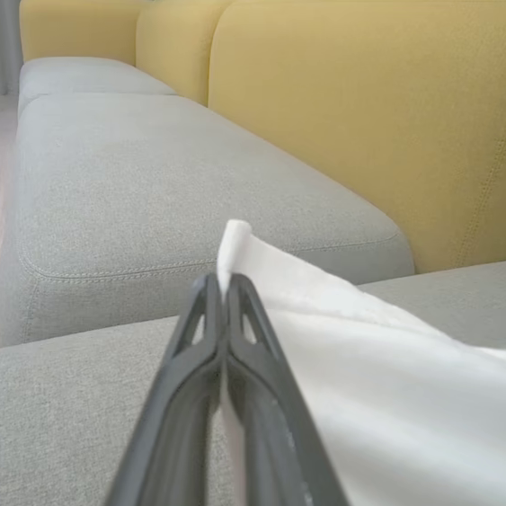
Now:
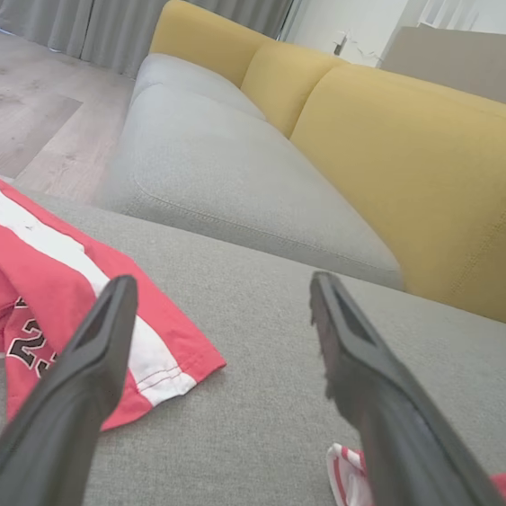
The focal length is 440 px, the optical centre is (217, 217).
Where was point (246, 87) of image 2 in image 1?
[141, 62]
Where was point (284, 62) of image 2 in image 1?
[171, 20]
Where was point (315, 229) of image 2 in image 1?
[284, 226]
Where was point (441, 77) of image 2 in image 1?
out of view
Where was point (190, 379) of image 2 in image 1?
out of view
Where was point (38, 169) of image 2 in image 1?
out of view
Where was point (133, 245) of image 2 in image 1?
[10, 456]
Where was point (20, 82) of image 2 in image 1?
out of view
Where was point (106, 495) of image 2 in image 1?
out of view
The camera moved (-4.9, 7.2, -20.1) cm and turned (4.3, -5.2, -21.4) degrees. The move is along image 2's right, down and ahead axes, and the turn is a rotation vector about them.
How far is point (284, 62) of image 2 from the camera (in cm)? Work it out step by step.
Same point in image 1: (171, 20)
Lens distortion: small
Without the rotation = (171, 20) rotated by (-4.3, 5.2, 21.4) degrees = (278, 62)
Disparity in x = 278 - 284 = -6 px, too small to triangulate
Depth: about 193.9 cm
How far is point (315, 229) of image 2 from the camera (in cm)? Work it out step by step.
Same point in image 1: (284, 226)
Lens distortion: small
Without the rotation = (284, 226) rotated by (-4.3, 5.2, 21.4) degrees = (311, 291)
Disparity in y = 291 - 229 = 62 px
Pixels from centre = 291 - 217 = 74 px
Depth = (focal length * move down - pixels from centre * move ahead) / disparity = (440 * 7.2 - 74 * (-20.1)) / 62 = (3168 - (-1487.4)) / 62 = 4655.4 / 62 = 75.1 cm
